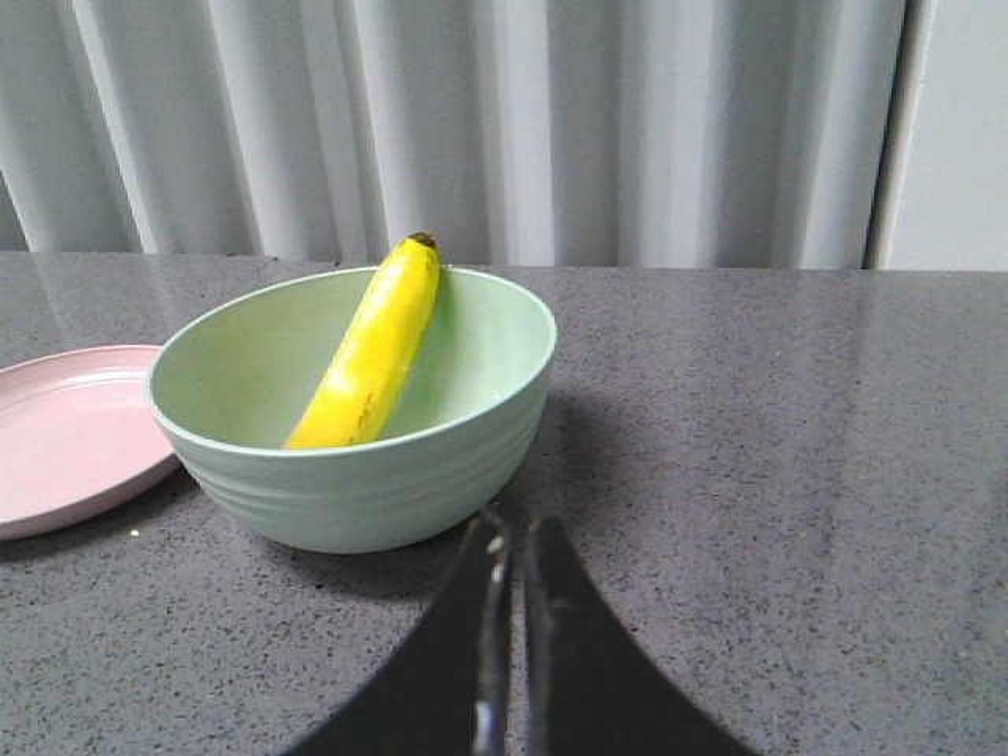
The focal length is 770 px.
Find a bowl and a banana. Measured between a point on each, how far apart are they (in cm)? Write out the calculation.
Bowl: pixel (361, 457), depth ≈ 29.4 cm
Banana: pixel (370, 348), depth ≈ 42.2 cm
Difference across the image ≈ 4.8 cm
Depth difference = 42.2 - 29.4 = 12.8 cm
Distance = √(difference across the image² + depth difference²) = √(4.8² + 12.8²) = 13.7 cm
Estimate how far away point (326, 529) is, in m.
0.325
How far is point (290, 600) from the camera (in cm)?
35.8
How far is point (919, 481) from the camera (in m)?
0.407
